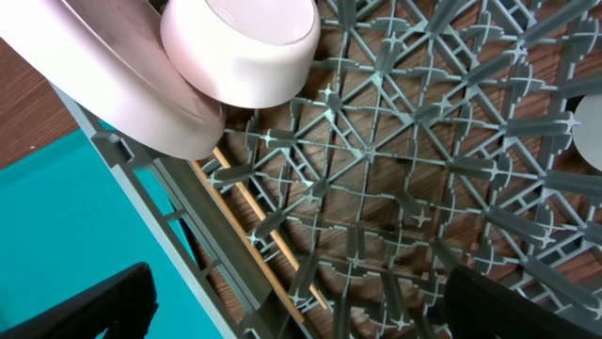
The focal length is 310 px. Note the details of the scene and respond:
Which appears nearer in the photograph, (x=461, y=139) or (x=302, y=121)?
(x=461, y=139)

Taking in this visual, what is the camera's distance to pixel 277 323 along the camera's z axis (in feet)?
0.909

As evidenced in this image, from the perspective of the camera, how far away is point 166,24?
204mm

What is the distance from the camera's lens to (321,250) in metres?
0.304

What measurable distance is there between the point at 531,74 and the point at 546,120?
0.285 ft

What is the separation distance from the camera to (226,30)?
184 mm

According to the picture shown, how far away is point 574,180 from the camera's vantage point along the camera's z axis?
217 mm

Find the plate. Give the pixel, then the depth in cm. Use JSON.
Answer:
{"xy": [114, 86], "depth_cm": 13.4}

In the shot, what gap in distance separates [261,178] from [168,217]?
0.098m

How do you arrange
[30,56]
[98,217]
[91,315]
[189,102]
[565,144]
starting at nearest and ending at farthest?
1. [91,315]
2. [30,56]
3. [189,102]
4. [565,144]
5. [98,217]

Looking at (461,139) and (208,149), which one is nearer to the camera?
(208,149)

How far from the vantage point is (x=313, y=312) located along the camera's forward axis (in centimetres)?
30.4

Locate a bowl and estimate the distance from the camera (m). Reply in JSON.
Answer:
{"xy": [240, 47], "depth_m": 0.188}

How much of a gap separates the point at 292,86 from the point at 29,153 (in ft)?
1.151

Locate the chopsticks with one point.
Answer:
(277,237)

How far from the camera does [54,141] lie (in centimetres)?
34.2

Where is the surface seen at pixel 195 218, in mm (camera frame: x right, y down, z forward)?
(-90, 44, 267)

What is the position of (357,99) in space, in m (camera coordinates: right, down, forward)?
(0.055, -0.064, 0.283)

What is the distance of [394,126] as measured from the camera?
278 mm

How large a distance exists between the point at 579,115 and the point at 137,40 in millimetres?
308
